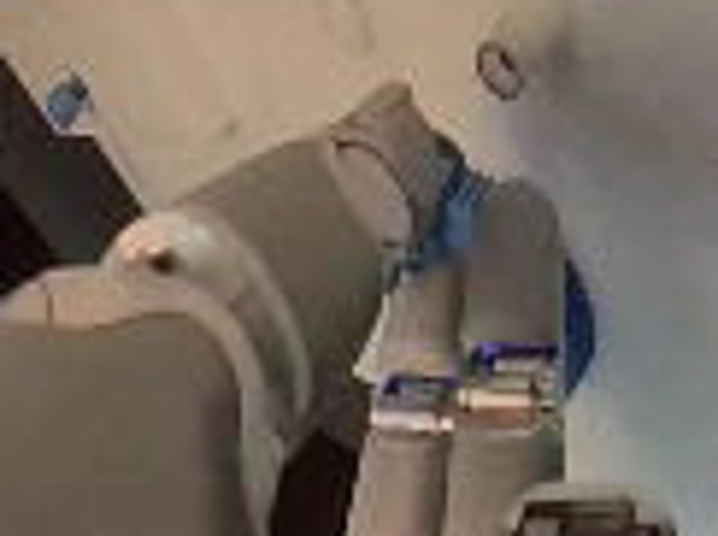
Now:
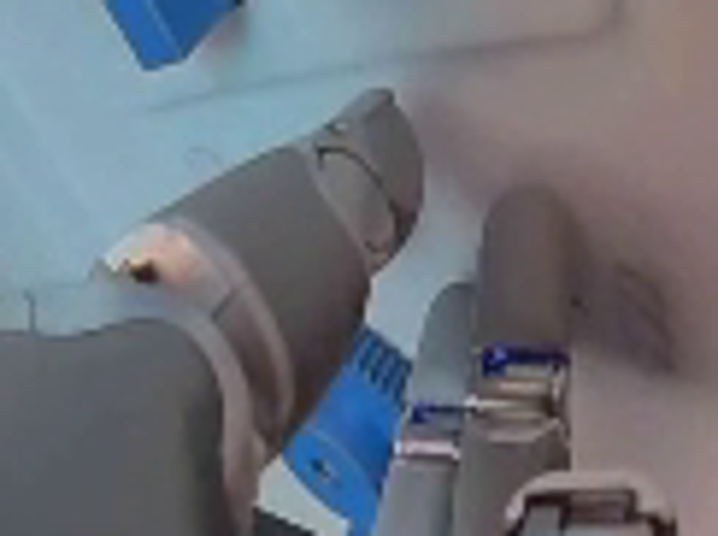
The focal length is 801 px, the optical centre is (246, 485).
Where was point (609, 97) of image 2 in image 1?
out of view
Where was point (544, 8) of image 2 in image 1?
out of view
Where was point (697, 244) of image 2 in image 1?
out of view
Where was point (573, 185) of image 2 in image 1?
out of view
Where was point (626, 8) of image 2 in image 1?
out of view
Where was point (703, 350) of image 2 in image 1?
out of view
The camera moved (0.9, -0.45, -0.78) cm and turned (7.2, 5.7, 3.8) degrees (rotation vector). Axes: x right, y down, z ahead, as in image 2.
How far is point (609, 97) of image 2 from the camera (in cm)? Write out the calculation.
Same point in image 1: out of view, so can't triangulate
Estimated depth: about 10.4 cm
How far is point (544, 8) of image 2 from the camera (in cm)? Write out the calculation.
Same point in image 1: out of view, so can't triangulate
Estimated depth: about 9.5 cm
